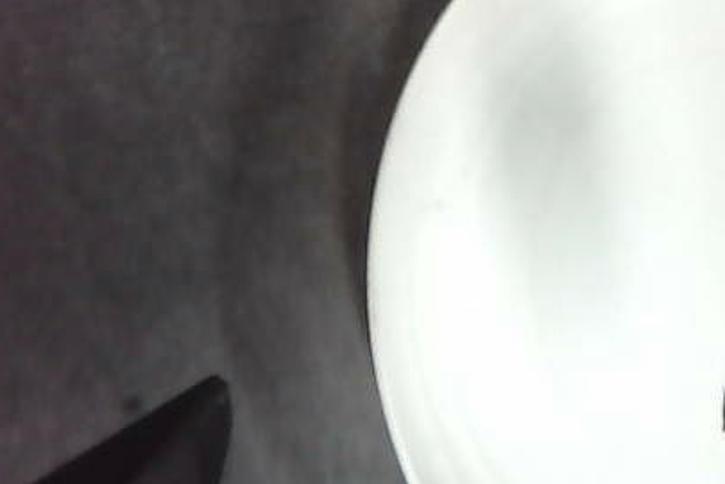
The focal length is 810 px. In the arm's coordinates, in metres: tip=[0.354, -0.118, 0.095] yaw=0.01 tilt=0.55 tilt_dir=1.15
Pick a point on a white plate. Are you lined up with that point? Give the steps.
White plate: at (715, 126)
Going straight down, the gripper lands at: (424, 371)
Gap right in the picture ~ 0.079 m
Gap up in the picture ~ 0.060 m
Picture right, in the arm's axes = (cos(yaw), sin(yaw)) = (cos(0.01), sin(0.01)) = (1.000, 0.010)
Picture up, in the arm's axes = (-sin(yaw), cos(yaw)) = (-0.010, 1.000)
Move = gap right * picture right + gap up * picture up = 0.079 * (1.000, 0.010) + 0.060 * (-0.010, 1.000) = (0.078, 0.061) m
Target = tip + move = (0.354, -0.118) + (0.078, 0.061) = (0.432, -0.057) m
Length of the move = sqrt(0.078**2 + 0.061**2) = 0.099 m
Lined up (within 0.02 m)? 0.099 >= 0.02, so no
